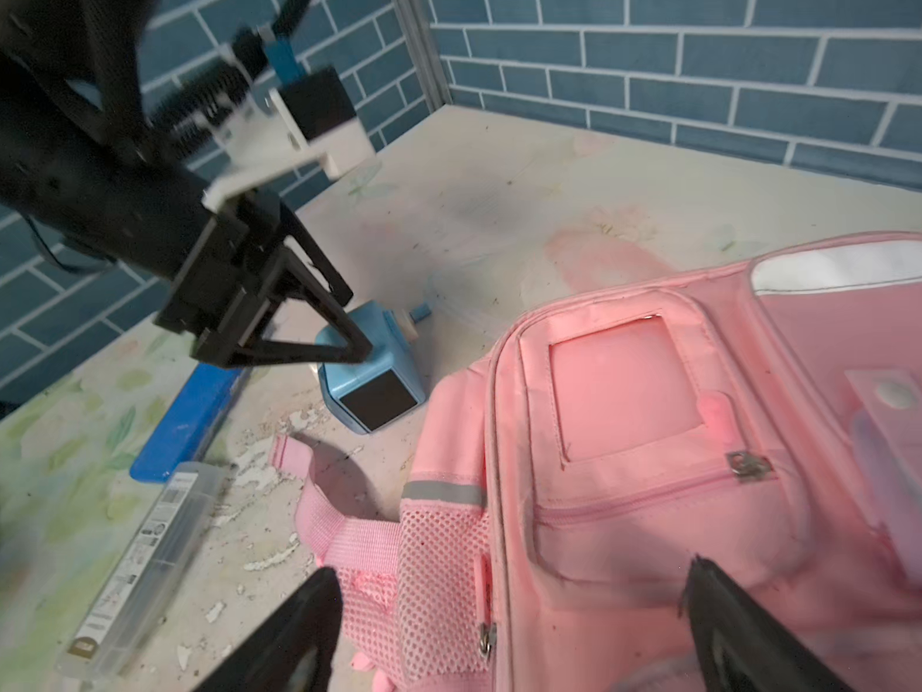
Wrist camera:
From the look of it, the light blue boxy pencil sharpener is 10.8 inches from the camera.
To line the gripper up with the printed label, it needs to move 10.0 inches left.
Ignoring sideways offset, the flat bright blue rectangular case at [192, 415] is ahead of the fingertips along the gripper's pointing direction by 8.8 inches.
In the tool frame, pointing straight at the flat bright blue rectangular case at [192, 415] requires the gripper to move down.
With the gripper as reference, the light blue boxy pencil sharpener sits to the left.
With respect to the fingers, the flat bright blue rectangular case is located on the left.
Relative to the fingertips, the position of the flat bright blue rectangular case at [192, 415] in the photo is higher.
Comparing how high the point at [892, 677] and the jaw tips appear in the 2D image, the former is lower.
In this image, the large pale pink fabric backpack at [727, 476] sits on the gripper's right.
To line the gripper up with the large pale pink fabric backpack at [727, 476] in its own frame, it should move 3.7 inches right and 1.2 inches down.
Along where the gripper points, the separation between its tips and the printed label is 4.8 inches.
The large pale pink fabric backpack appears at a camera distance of 6.6 inches.
